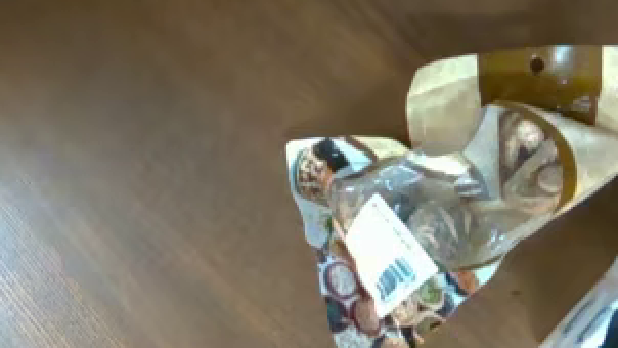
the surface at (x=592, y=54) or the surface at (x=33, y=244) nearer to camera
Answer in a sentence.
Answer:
The surface at (x=592, y=54) is closest.
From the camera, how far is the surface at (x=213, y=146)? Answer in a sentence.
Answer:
It's about 41.8 centimetres away.
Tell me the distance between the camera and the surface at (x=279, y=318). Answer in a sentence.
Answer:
The surface at (x=279, y=318) sits about 40.4 centimetres away.
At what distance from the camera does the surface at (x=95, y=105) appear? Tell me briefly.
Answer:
42.7 centimetres, roughly.
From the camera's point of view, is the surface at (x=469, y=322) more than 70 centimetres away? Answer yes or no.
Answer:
No.
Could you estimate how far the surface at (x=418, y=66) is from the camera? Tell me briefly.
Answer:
Somewhere near 41.3 centimetres.
